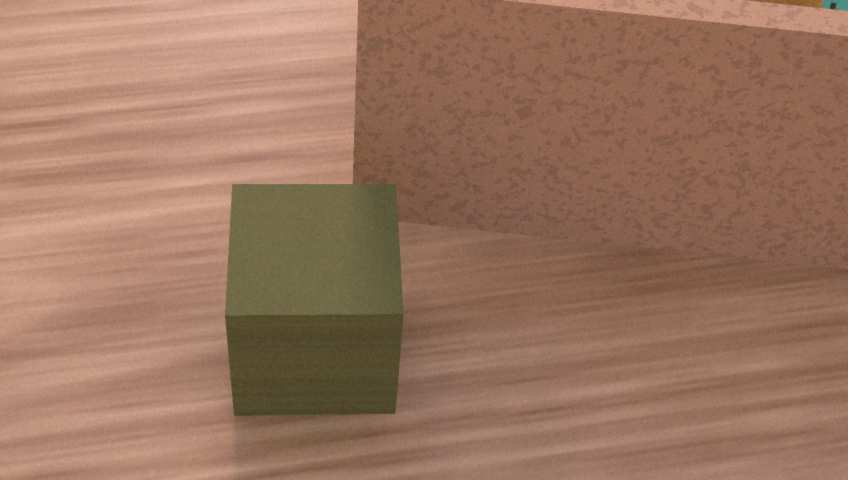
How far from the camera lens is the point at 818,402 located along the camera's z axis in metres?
0.304

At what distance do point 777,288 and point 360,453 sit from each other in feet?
0.384

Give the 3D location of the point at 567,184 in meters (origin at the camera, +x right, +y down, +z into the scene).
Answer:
(0.036, -0.014, 0.318)

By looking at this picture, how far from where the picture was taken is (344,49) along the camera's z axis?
0.377 meters

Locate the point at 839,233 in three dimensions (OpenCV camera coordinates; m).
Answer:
(0.105, -0.002, 0.323)

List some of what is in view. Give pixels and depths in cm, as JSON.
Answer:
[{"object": "block", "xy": [314, 299], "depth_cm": 26.8}]

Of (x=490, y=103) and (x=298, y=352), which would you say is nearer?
(x=298, y=352)

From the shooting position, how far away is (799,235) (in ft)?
1.065

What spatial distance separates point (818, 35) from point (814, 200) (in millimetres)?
52

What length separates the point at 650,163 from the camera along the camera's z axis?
31.0 cm

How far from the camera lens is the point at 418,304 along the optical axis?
12.45 inches

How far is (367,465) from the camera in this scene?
28.5 centimetres

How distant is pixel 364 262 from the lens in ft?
0.902

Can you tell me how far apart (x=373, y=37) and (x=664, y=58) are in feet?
0.213

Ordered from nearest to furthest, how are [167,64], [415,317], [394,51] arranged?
[394,51]
[415,317]
[167,64]

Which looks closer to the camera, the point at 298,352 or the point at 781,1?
the point at 298,352

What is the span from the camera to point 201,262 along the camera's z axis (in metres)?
0.321

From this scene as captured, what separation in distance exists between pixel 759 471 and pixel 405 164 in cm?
11.1
